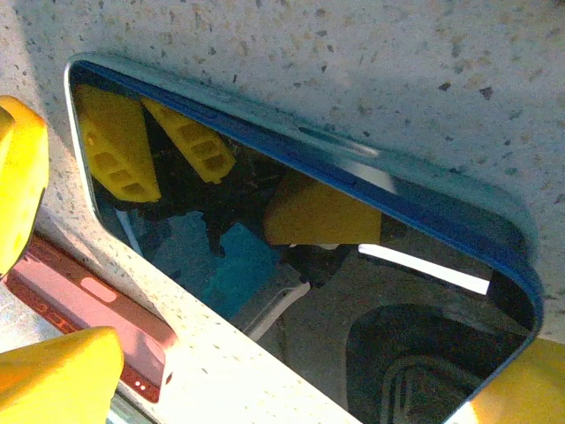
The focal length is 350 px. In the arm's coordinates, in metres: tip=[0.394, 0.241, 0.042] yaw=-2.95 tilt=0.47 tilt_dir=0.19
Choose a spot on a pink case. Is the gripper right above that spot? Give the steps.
Pink case: at (48, 280)
Spot straight below the gripper: (329, 280)
Gap right in the picture: about -0.191 m
Gap up in the picture: about -0.062 m
Picture right, in the arm's axes = (cos(yaw), sin(yaw)) = (cos(-2.95), sin(-2.95)) = (-0.982, -0.190)
Picture up, in the arm's axes = (-sin(yaw), cos(yaw)) = (0.190, -0.982)
Move = gap right * picture right + gap up * picture up = -0.191 * (-0.982, -0.190) + (-0.062) * (0.190, -0.982) = (0.176, 0.097) m
New position = tip + move = (0.394, 0.241) + (0.176, 0.097) = (0.570, 0.338) m
Length of the move = sqrt(0.176^2 + 0.097^2) = 0.201 m
Lined up (within 0.02 m)? 0.201 >= 0.02, so no
